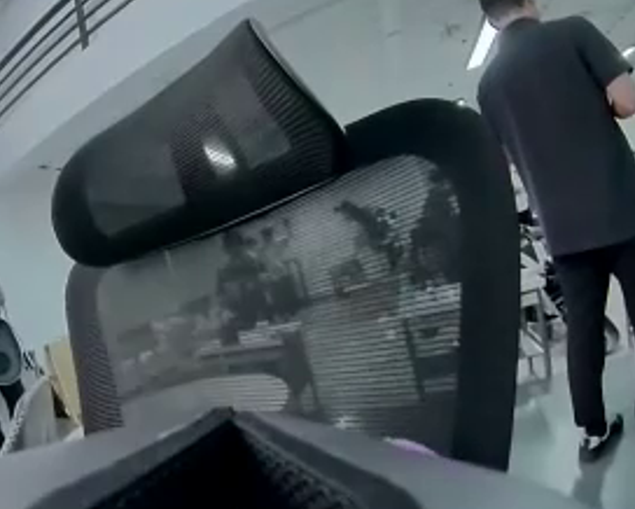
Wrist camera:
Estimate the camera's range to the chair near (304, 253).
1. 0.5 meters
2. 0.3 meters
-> 2.
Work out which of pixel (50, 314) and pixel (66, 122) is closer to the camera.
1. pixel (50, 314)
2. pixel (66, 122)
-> 2.
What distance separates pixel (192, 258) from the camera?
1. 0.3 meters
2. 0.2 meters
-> 1.
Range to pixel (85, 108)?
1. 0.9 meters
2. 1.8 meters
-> 2.
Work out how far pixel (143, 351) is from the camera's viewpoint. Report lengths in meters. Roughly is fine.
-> 0.3 meters
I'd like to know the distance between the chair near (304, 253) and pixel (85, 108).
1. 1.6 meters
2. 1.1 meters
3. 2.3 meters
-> 3.
